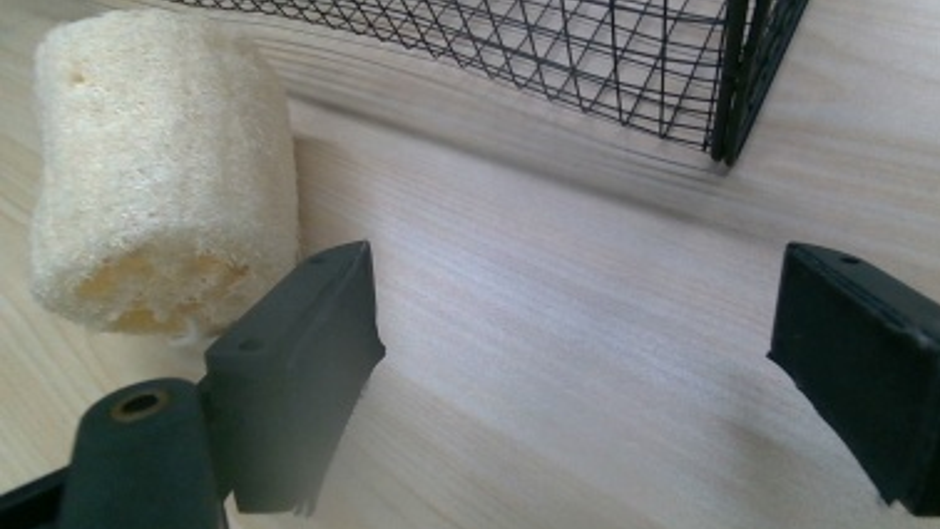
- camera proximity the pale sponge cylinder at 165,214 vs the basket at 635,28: the pale sponge cylinder
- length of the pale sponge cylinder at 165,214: 0.089 metres
